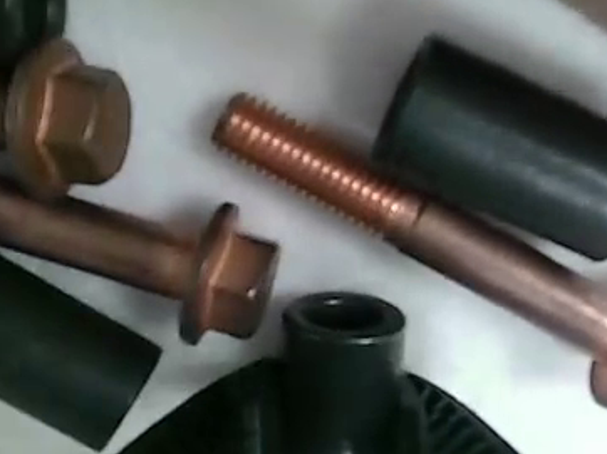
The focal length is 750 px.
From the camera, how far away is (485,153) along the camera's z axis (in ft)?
0.274

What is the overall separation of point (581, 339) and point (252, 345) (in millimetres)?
47

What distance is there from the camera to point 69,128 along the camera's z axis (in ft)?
0.291

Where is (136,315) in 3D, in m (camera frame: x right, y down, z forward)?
(-0.024, 0.013, 0.112)

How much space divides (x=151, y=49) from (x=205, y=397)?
0.161 feet

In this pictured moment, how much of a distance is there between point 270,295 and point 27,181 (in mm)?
32

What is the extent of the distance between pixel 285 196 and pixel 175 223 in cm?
1.6

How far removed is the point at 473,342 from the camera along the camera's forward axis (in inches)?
4.20

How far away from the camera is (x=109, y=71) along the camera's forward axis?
0.299 feet

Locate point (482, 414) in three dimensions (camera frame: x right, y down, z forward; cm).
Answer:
(2.7, 2.8, 11.1)

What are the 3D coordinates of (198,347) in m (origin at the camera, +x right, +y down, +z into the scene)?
(-0.016, 0.018, 0.114)

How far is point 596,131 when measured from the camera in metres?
0.084

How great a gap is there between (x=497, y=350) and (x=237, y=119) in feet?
0.161

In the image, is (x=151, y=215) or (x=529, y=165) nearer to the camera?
(x=529, y=165)

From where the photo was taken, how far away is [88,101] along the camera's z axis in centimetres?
8.8

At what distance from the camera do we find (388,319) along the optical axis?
0.102m

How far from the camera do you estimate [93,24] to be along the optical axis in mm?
100

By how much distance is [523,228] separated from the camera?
9.0 cm

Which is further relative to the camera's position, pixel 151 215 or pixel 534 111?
pixel 151 215
